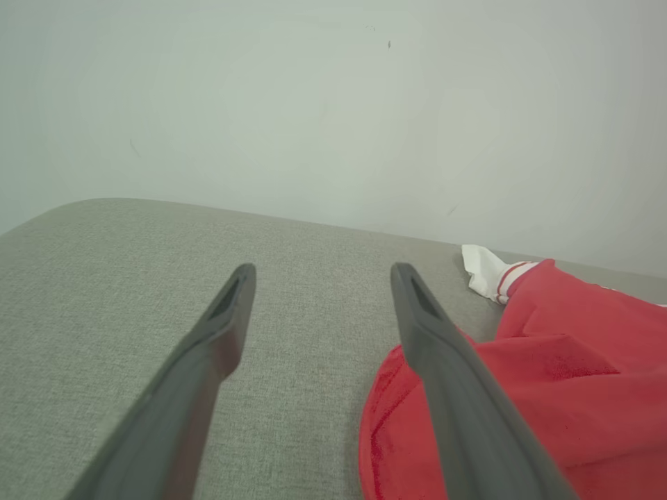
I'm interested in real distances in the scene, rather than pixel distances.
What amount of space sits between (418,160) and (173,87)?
42.7cm

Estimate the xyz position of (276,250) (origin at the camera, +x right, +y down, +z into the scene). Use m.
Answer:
(-0.061, 0.000, 0.357)

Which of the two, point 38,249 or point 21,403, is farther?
point 38,249

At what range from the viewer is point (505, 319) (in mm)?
305

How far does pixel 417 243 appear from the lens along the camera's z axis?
44.9 centimetres

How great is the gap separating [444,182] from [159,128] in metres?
0.506

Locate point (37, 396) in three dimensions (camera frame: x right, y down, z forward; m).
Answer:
(-0.172, 0.085, 0.176)

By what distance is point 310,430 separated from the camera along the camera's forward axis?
0.623 feet

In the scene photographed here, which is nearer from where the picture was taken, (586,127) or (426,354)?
(426,354)

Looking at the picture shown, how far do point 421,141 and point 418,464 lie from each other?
0.520m

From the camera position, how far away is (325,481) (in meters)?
0.169

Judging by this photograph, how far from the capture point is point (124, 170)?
579 millimetres

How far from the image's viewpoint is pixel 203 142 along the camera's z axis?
1.857ft

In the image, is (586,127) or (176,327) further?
(586,127)

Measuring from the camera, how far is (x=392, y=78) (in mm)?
540

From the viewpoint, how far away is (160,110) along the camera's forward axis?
0.542 m

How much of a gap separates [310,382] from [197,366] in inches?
6.39

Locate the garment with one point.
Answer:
(604, 388)
